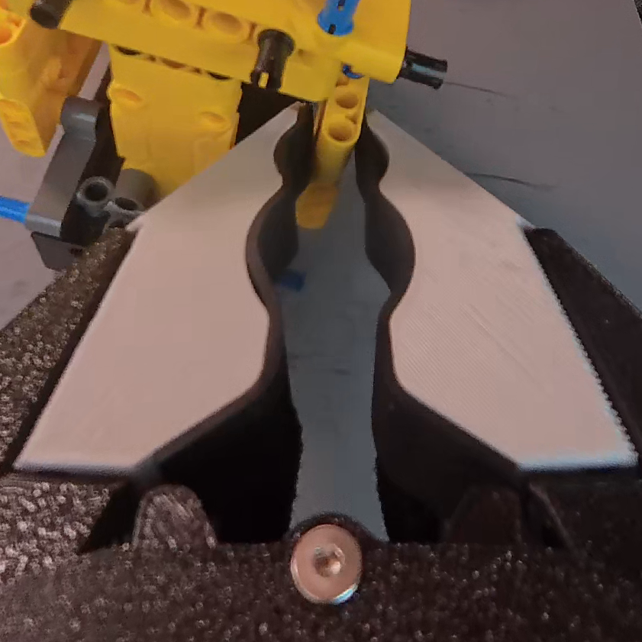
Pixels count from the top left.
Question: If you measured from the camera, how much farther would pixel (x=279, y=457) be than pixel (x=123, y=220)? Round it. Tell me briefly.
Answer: Depth-wise, pixel (x=279, y=457) exceeds pixel (x=123, y=220) by 1in.

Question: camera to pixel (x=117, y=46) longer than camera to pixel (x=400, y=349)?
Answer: yes

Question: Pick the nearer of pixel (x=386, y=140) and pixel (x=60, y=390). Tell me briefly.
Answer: In the comparison between pixel (x=386, y=140) and pixel (x=60, y=390), the closer to the camera is pixel (x=60, y=390).

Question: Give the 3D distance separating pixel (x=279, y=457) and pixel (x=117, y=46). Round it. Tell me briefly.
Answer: The Euclidean distance from pixel (x=279, y=457) to pixel (x=117, y=46) measures 4in.

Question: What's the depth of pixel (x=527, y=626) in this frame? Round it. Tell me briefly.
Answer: Measured from the camera, pixel (x=527, y=626) is 2in away.

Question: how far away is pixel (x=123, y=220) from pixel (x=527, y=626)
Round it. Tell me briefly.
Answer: The straight-line distance between pixel (x=527, y=626) and pixel (x=123, y=220) is 5in.

